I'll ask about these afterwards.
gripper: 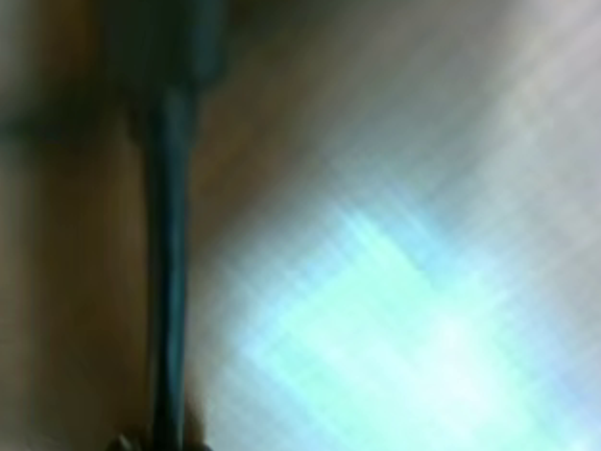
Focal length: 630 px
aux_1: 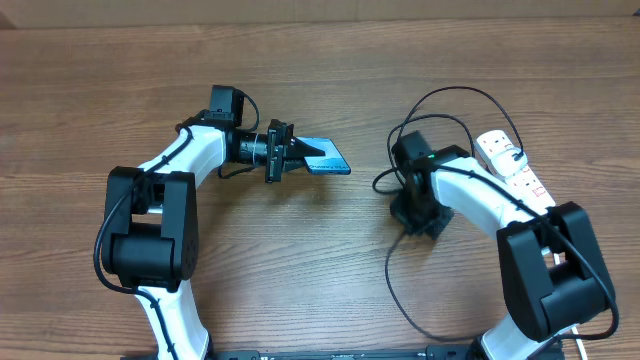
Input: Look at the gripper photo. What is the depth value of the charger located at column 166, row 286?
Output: 0.083 m
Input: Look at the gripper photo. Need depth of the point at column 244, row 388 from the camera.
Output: 0.094 m
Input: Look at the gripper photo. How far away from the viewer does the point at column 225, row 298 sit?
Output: 0.086 m
